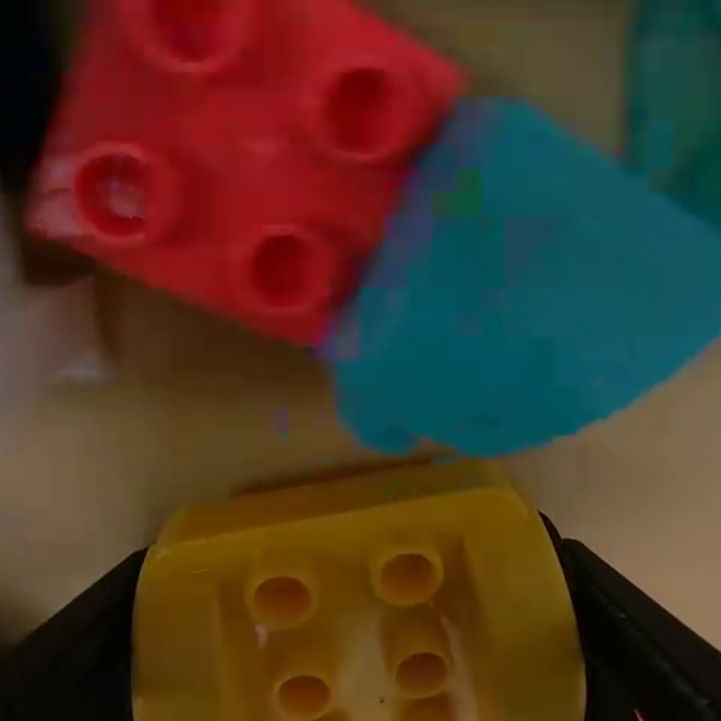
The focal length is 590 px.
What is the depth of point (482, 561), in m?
0.08
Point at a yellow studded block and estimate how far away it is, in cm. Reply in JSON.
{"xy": [337, 533], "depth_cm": 7.8}
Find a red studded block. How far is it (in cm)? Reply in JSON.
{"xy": [211, 165], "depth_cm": 6.0}
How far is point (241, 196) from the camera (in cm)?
6.1
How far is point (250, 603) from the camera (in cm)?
7.6
